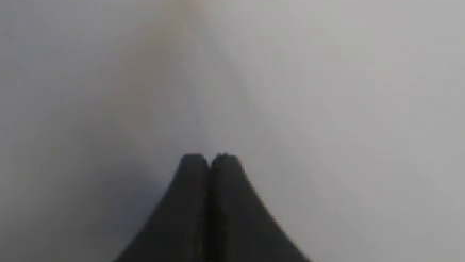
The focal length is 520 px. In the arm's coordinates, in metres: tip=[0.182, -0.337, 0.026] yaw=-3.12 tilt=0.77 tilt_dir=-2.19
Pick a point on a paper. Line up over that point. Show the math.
Paper: at (78, 37)
Spot straight below the gripper: (169, 192)
Offset right in the image ≈ -0.026 m
Offset up in the image ≈ 0.039 m
Image right, in the arm's axes = (cos(yaw), sin(yaw)) = (cos(-3.12), sin(-3.12)) = (-1.000, -0.022)
Image up, in the arm's axes = (-sin(yaw), cos(yaw)) = (0.022, -1.000)
Move = offset right · image right + offset up · image up = -0.026 · (-1.000, -0.022) + 0.039 · (0.022, -1.000) = (0.027, -0.038) m
New position = tip + move = (0.182, -0.337) + (0.027, -0.038) = (0.209, -0.375) m
Distance to move = √(0.027² + (-0.038)²) = 0.047 m
Lined up already (within 0.02 m)? 0.047 ≥ 0.02, so no
